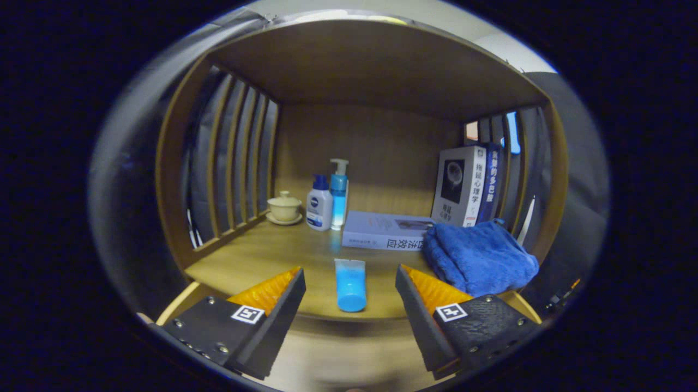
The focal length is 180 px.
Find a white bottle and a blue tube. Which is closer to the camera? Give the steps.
White bottle: at (319, 203), depth ≈ 38.8 cm
Blue tube: at (350, 285), depth ≈ 17.3 cm
Comparison: 17.3 < 38.8
Closer: blue tube
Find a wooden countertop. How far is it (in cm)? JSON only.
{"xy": [262, 256], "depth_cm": 25.8}
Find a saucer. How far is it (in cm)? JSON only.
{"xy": [284, 221], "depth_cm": 40.6}
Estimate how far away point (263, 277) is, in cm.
20.4
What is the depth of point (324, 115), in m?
0.431
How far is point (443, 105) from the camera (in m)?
0.326
